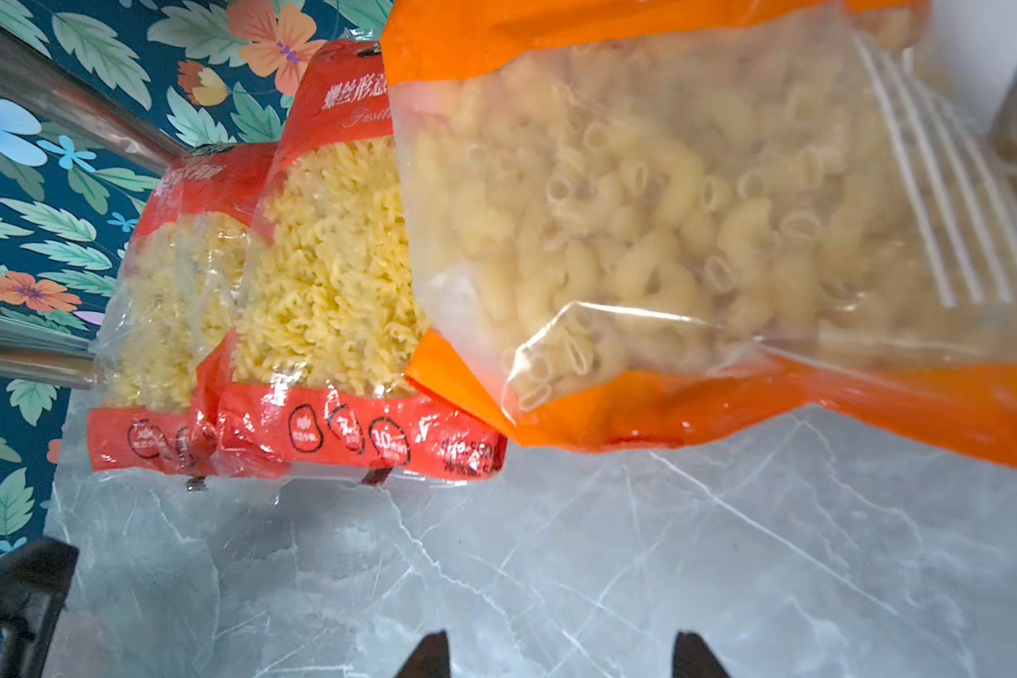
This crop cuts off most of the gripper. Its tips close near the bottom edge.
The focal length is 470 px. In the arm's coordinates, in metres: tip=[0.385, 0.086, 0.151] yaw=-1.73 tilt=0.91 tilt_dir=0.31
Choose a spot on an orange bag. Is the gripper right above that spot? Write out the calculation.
Orange bag: at (689, 219)
Going straight down, the gripper lands at: (707, 604)
Offset right in the image: about 0.030 m, after correcting for the viewing angle (in raw pixels, the point is left of the landing spot)
Offset up in the image: about 0.101 m
Image right, in the arm's axes = (cos(yaw), sin(yaw)) = (cos(-1.73), sin(-1.73)) = (-0.159, -0.987)
Image up, in the arm's axes = (-sin(yaw), cos(yaw)) = (0.987, -0.159)
Move = offset right * image right + offset up * image up = 0.030 * (-0.159, -0.987) + 0.101 * (0.987, -0.159) = (0.095, -0.046) m
New position = tip + move = (0.385, 0.086) + (0.095, -0.046) = (0.480, 0.040) m
Distance to move = sqrt(0.095^2 + (-0.046)^2) = 0.106 m
Lined up (within 0.02 m)? 0.106 >= 0.02, so no
